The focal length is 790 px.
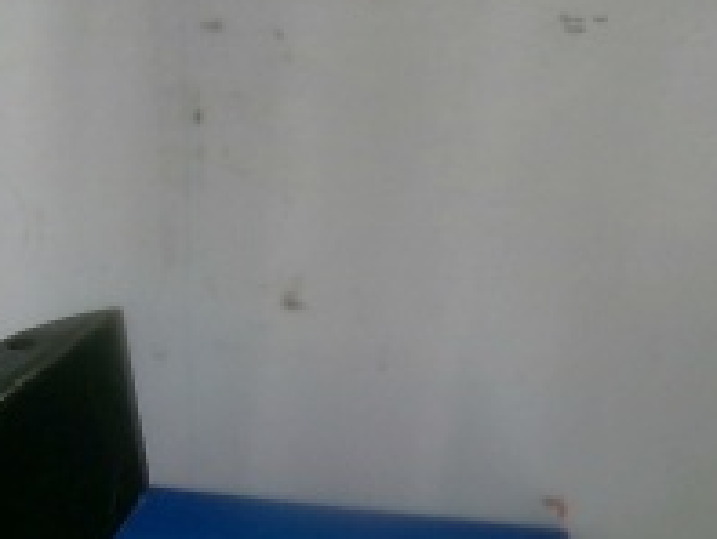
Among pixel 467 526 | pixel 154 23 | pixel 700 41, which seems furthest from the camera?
pixel 467 526

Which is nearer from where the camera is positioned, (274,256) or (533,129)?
(533,129)

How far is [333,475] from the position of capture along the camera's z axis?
1.053ft

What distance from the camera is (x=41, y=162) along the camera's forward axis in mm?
306

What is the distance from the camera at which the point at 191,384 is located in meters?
0.319

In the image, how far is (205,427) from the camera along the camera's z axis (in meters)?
0.323

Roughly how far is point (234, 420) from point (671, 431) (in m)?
0.174

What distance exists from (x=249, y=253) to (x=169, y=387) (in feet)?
0.213

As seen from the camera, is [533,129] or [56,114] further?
[56,114]

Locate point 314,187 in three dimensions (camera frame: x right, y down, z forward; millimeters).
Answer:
(-15, -30, 295)

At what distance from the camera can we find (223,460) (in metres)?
0.325

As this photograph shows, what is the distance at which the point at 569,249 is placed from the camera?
0.289m

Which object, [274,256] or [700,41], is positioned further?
[274,256]

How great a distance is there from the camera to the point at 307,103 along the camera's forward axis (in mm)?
289

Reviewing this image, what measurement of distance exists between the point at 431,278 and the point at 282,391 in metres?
0.075

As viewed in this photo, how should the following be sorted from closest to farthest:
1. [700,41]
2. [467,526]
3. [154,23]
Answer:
[700,41] → [154,23] → [467,526]

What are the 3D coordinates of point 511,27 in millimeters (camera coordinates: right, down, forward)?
(54, -84, 274)

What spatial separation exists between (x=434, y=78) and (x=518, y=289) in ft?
0.272

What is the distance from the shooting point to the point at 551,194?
0.285m

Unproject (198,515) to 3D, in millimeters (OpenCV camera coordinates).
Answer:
(-62, 96, 312)

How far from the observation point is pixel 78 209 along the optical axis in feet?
1.013

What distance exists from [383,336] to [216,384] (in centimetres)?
6.9

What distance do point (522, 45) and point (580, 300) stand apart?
9.5cm
